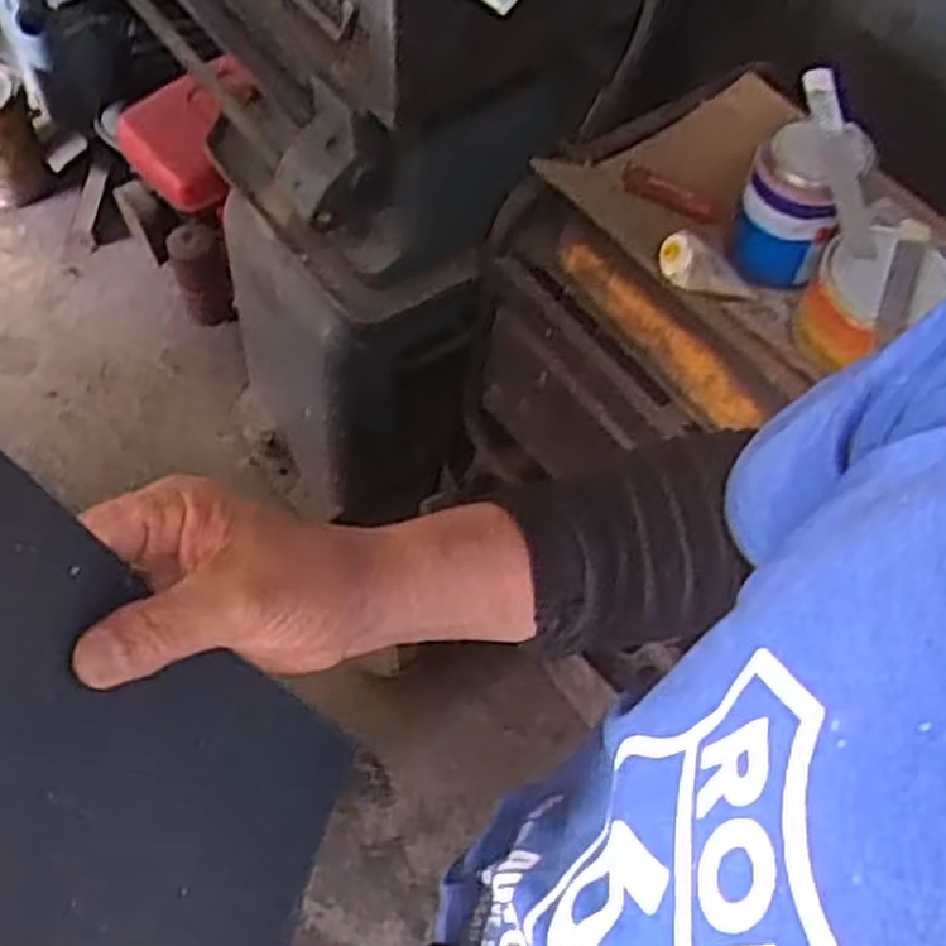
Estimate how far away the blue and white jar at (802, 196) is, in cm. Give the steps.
Edges: (849, 124), (759, 287)
Real size ≈ 18.3 cm
Size in the image = √((849 − 759)² + (287 − 124)²) = 186 px
Focal length ≈ 990 px
Distance from the camera = focal length × real size / size in the image = 990 × 18.3 / 186 = 97.4 cm
